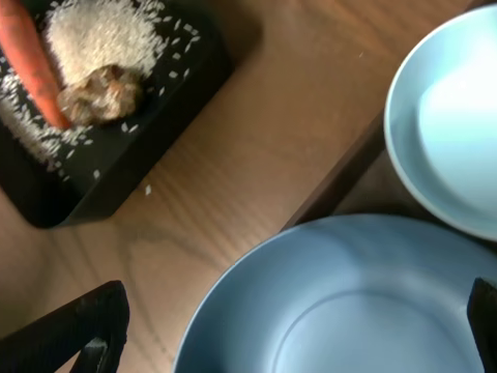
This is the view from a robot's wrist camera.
In which direction, left or right, would the carrot travel across the frame if it were taken away from the middle?
Answer: left
For someone facing the lens head-on, which arm, left or right, could reach the carrot without crossing their body?
Answer: right
If this photo were rotated 180 degrees, would the shallow black tray seen at x=56, y=202 end up left of centre?
Answer: no
